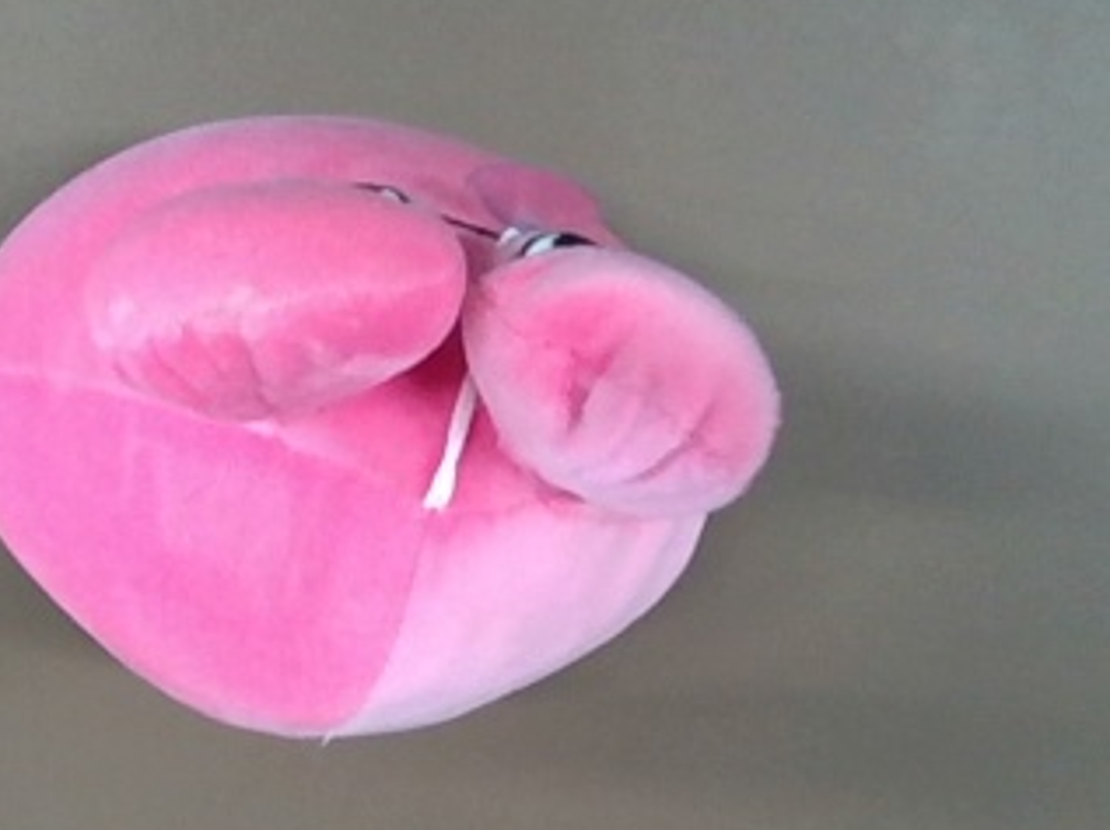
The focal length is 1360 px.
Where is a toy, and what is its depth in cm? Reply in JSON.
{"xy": [316, 450], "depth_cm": 25.0}
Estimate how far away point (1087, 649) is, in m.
0.438
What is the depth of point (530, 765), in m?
0.445
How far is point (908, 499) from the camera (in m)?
0.419
